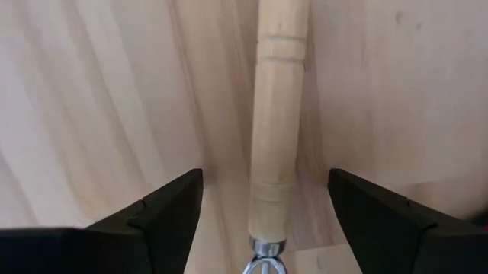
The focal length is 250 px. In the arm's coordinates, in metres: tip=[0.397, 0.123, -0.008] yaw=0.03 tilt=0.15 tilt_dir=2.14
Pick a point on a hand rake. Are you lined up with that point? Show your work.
Hand rake: at (277, 129)
Spot straight below the gripper: (268, 182)
Error right in the picture ≈ 0.002 m
Error up in the picture ≈ 0.027 m
Picture right, in the arm's axes = (cos(yaw), sin(yaw)) = (cos(0.03), sin(0.03)) = (1.000, 0.030)
Picture up, in the arm's axes = (-sin(yaw), cos(yaw)) = (-0.030, 1.000)
Move = error right × picture right + error up × picture up = 0.002 × (1.000, 0.030) + 0.027 × (-0.030, 1.000) = (0.001, 0.027) m
Goal = tip + move = (0.397, 0.123) + (0.001, 0.027) = (0.398, 0.150) m
Distance to move = √(0.001² + 0.027²) = 0.027 m
Lined up (within 0.02 m)? 0.027 ≥ 0.02, so no
